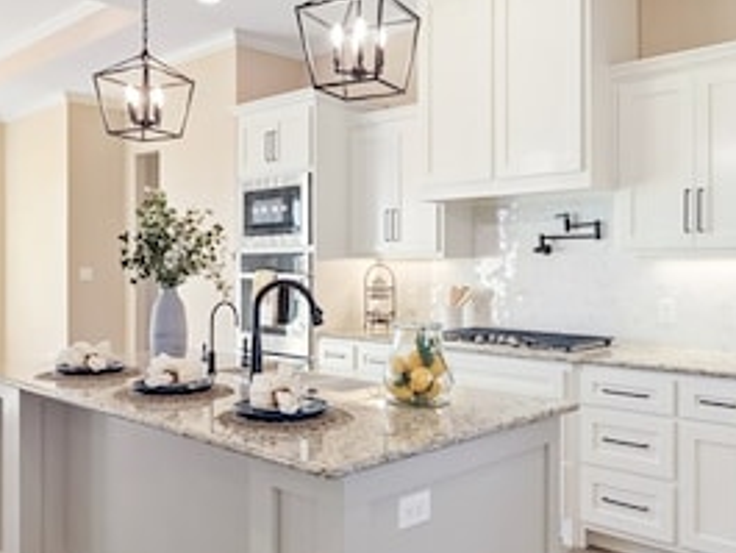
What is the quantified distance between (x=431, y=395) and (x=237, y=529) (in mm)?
752

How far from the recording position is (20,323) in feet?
26.6

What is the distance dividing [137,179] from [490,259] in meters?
4.35

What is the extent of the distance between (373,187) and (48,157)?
4183 mm

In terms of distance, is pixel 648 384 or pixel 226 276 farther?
pixel 226 276

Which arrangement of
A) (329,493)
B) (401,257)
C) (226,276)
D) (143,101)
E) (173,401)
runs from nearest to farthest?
(329,493) → (173,401) → (143,101) → (401,257) → (226,276)

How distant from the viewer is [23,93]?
7215mm

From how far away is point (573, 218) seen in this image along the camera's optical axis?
4372mm

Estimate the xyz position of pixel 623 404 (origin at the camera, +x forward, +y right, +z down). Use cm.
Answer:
(356, 115, 58)

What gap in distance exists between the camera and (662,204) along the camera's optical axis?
376cm

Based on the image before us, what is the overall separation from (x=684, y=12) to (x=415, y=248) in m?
1.97

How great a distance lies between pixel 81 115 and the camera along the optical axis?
741cm

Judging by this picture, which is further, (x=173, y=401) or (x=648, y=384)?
(x=648, y=384)

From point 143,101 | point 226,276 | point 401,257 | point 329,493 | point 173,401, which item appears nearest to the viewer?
point 329,493

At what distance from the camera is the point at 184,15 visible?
16.8ft

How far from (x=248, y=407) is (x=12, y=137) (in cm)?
726

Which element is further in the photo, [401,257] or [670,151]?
[401,257]

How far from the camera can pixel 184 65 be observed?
614cm

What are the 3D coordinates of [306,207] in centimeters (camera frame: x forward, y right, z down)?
(497, -41, -46)

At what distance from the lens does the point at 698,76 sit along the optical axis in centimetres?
361

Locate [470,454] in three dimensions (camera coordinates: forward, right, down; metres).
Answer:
(2.17, 0.28, 0.49)

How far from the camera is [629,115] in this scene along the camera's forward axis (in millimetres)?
3846

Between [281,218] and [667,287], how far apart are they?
2.43m
